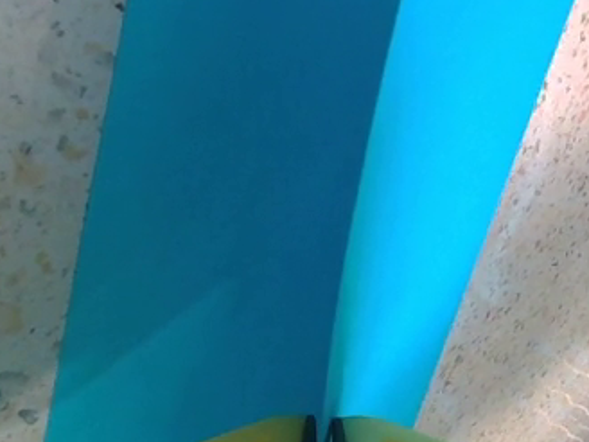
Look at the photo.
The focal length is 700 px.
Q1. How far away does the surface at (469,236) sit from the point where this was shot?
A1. Around 16 cm.

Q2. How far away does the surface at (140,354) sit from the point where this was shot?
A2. Around 10 cm.

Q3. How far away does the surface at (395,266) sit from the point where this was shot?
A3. Around 13 cm.

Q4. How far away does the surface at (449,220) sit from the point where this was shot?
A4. Around 14 cm.

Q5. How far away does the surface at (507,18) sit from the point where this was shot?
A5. Around 12 cm.

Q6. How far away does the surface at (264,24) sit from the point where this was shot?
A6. Around 9 cm.

